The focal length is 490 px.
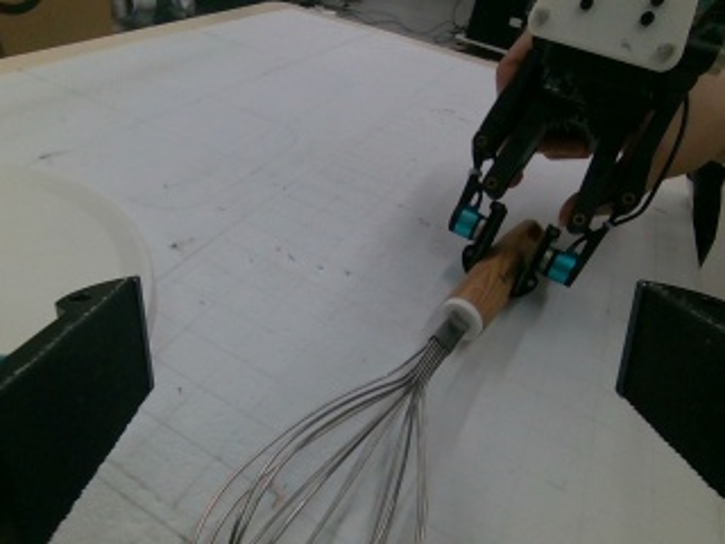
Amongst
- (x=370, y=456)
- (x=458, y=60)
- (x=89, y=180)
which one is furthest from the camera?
(x=458, y=60)

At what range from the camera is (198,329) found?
20.8cm

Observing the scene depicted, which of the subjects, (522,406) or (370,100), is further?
(370,100)

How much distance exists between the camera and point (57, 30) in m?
1.57

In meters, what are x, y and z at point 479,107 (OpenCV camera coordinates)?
(0.113, -0.161, 0.487)

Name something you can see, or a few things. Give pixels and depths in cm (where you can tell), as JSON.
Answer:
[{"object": "handle", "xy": [497, 277], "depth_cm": 24.2}, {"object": "whisk wires", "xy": [354, 452]}]

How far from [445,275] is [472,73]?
389mm

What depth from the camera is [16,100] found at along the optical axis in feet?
1.09

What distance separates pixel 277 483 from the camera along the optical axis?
163 mm

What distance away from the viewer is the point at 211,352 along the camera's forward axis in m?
0.20

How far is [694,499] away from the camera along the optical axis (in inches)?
7.56

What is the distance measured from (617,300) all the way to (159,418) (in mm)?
245

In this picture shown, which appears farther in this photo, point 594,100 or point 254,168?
point 254,168

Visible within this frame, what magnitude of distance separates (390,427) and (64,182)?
21.0 cm

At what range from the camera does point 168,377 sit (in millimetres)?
186

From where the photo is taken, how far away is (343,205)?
12.02 inches

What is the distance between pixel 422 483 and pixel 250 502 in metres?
0.06

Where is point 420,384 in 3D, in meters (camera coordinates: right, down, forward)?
(0.024, 0.047, 0.209)
